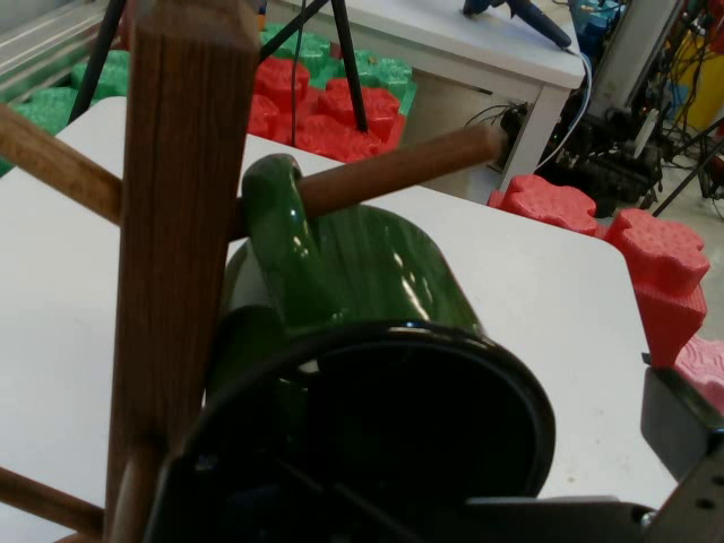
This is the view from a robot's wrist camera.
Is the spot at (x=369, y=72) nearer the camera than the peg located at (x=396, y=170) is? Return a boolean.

False

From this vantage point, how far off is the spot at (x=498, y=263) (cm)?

68.5 centimeters.

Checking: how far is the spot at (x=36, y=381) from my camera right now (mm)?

448 millimeters.

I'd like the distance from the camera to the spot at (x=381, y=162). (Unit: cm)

15.0 centimeters.

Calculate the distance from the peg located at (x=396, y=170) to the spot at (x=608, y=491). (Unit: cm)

41.5 centimeters.

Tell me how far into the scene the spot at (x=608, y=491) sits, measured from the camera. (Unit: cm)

48.5 centimeters.

